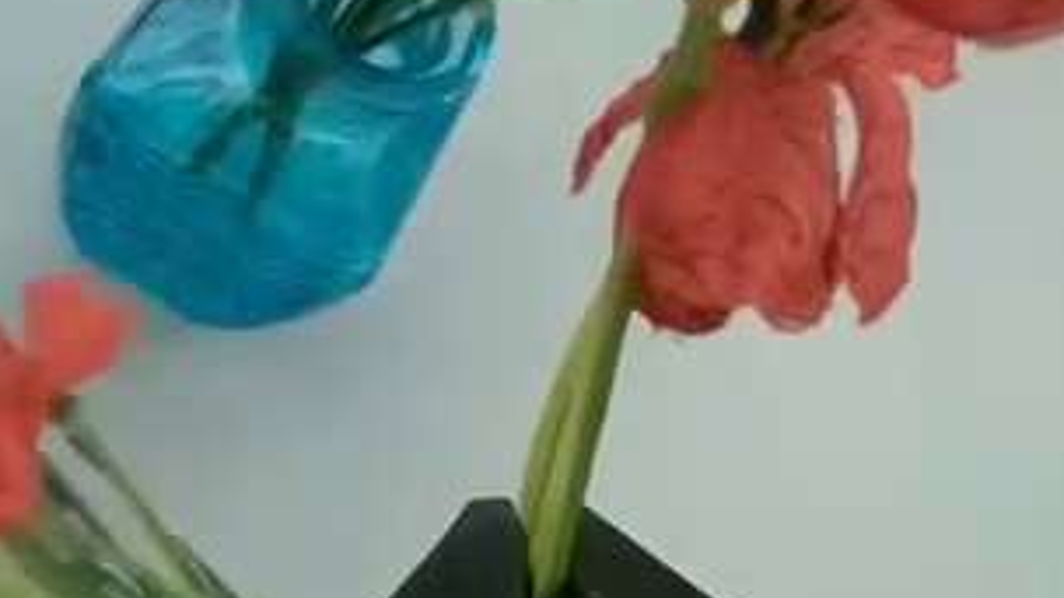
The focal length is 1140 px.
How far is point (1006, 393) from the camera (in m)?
0.463
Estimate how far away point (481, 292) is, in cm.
35.2
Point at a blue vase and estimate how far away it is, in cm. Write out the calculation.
Pixel: (250, 145)
Endpoints: (138, 11), (405, 215)
Apparent size = sqrt((405 - 138)^2 + (215 - 11)^2) = 336 px
Real size ≈ 6.6 cm
Distance = focal length * real size / apparent size = 1140 * 6.6 / 336 = 22.4 cm
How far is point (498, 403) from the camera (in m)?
0.345
